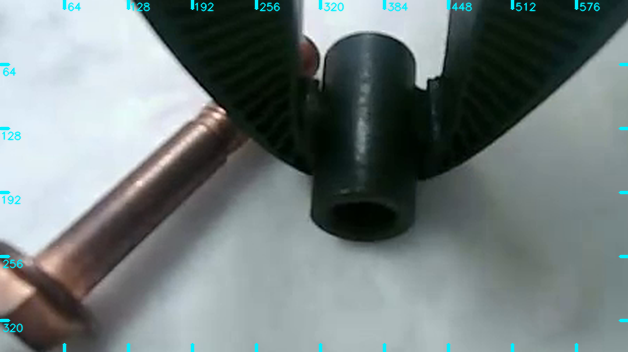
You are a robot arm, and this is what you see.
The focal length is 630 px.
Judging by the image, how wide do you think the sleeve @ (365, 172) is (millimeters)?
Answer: Side to side, the width of the sleeve @ (365, 172) is about 21 mm.
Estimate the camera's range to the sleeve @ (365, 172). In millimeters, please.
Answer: In this image, the depth of the sleeve @ (365, 172) is roughly 121 mm.
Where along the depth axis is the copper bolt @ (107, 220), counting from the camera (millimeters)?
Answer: The estimated depth of the copper bolt @ (107, 220) from the camera is 128 mm.
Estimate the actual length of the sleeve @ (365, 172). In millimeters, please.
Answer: At full length, the sleeve @ (365, 172) measures close to 45 mm.
